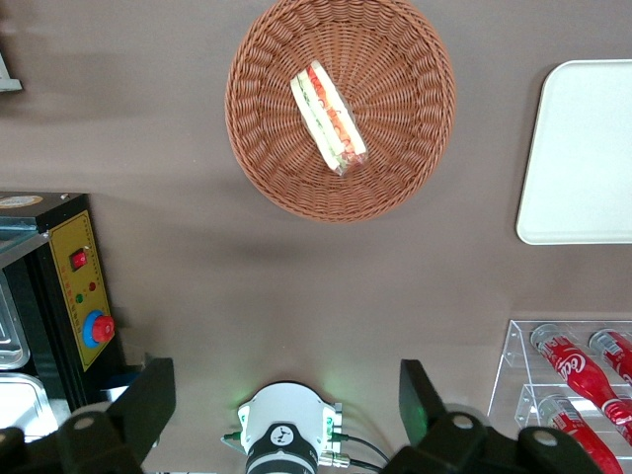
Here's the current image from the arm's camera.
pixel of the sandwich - x=329, y=117
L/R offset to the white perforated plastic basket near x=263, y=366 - Can't see any white perforated plastic basket.
